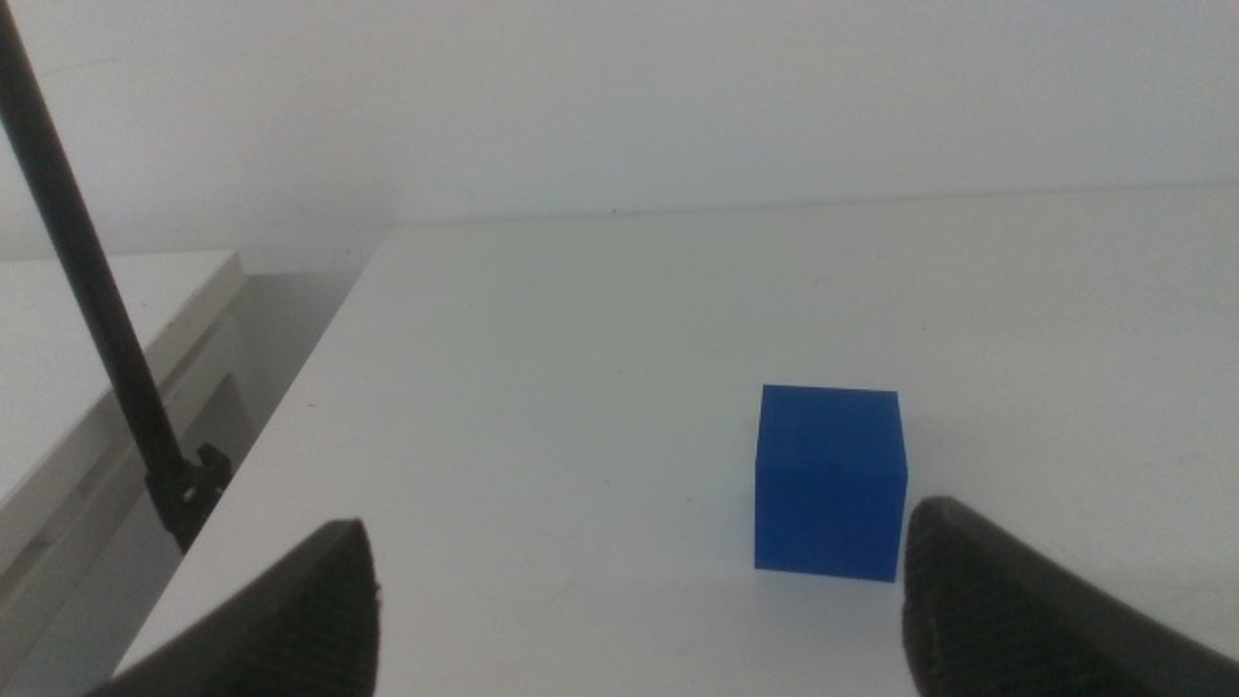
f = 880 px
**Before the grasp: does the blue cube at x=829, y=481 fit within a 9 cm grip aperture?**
Yep.

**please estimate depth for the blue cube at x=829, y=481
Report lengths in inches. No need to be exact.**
12 in.

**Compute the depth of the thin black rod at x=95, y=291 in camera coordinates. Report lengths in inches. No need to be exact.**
16 in.

